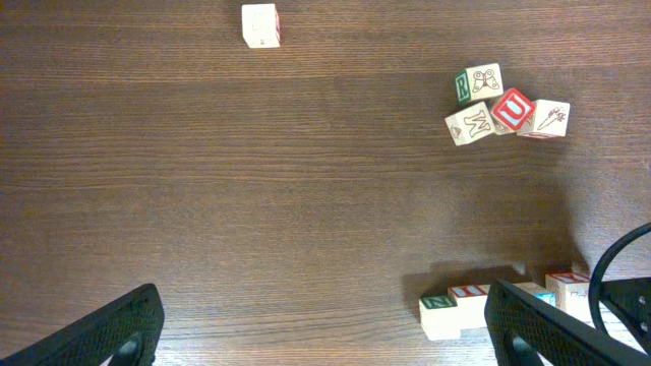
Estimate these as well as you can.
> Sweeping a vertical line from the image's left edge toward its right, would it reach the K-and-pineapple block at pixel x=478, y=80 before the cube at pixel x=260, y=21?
no
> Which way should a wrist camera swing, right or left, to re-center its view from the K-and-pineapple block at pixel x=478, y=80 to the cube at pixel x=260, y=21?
left
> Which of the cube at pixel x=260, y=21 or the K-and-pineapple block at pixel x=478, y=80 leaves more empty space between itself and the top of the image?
the K-and-pineapple block
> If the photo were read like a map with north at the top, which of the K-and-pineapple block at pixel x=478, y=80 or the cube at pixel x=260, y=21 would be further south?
the K-and-pineapple block
